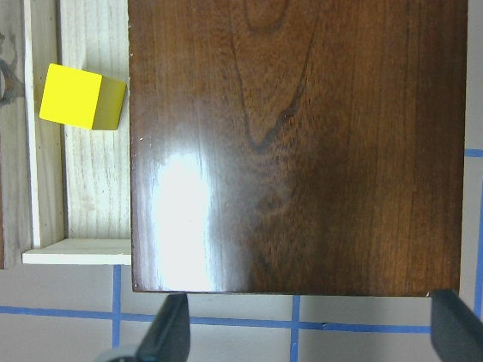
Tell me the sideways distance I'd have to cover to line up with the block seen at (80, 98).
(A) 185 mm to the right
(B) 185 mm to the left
(B) 185 mm to the left
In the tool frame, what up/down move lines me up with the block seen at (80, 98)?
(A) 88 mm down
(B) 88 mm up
(B) 88 mm up
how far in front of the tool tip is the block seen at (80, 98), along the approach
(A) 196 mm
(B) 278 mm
(A) 196 mm
